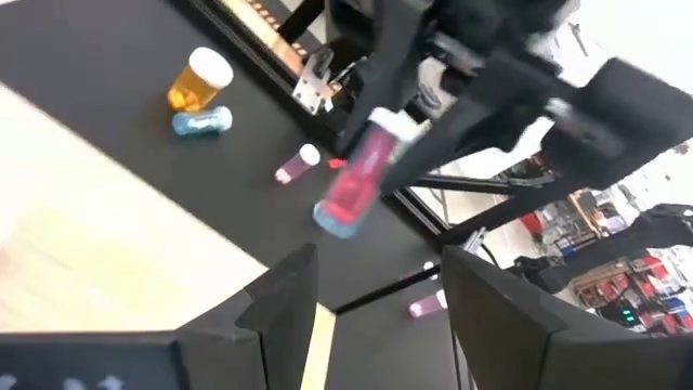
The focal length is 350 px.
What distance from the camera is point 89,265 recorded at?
0.704ft

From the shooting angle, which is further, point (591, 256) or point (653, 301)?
point (653, 301)

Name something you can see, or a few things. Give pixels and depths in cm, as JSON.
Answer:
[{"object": "held pink bottle", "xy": [355, 185], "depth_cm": 16.6}]

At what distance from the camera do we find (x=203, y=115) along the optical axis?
1.299 feet

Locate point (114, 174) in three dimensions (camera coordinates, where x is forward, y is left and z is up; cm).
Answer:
(25.5, 17.2, 1.7)

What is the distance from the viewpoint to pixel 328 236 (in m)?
0.488

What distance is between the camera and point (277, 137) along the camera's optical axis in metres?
0.509

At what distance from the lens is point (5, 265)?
0.186 meters

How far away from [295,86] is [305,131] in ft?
0.279

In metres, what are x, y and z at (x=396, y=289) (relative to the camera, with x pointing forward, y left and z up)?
(0.555, -0.075, -0.145)

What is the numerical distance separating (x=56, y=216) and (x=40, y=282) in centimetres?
4.2

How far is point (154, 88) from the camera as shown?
381 mm

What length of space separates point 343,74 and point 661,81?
549mm

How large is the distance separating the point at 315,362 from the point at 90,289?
0.604 feet

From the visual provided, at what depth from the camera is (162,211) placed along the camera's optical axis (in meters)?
0.269

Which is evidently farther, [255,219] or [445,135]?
[255,219]

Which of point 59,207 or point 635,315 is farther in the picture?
point 635,315

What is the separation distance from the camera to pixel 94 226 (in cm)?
22.8
